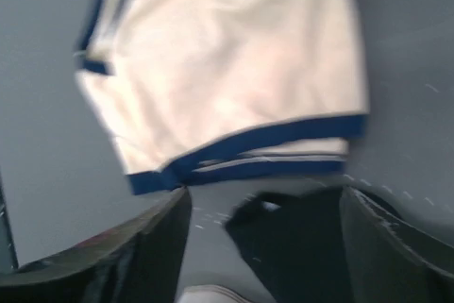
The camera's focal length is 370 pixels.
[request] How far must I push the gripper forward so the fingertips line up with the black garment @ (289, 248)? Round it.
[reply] 2 cm or so.
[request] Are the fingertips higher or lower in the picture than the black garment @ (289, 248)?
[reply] The fingertips are higher in the picture.
